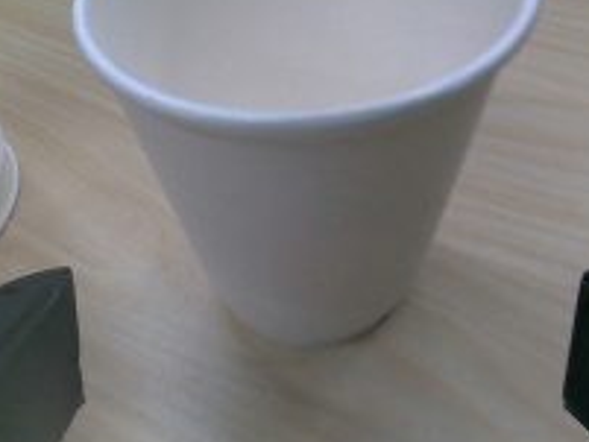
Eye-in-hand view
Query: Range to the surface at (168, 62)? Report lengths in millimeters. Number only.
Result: 151
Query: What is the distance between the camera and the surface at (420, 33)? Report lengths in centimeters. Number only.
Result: 15.6
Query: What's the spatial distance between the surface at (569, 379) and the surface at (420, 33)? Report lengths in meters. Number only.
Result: 0.091
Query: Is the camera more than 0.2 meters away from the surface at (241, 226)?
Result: No.
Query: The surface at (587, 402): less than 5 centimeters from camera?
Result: No.
